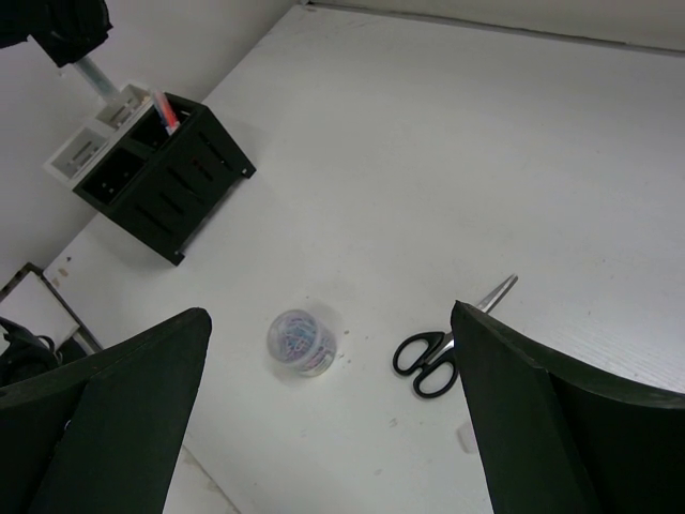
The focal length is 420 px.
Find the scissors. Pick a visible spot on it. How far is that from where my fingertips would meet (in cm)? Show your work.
Where the fingertips would meet: at (329, 314), depth ≈ 14.9 cm
Scissors: at (439, 353), depth ≈ 41.8 cm
Ahead = object depth − fingertip depth = 41.8 − 14.9 = 26.9 cm
Right of the fingertips ≈ 9.9 cm
Down from the fingertips ≈ 7.4 cm
Straight-line distance = √(ahead² + right² + down²) = √(26.9² + 9.9² + 7.4²) = 29.6 cm
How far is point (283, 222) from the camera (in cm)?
57.7
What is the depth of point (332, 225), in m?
0.545
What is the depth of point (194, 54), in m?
0.780
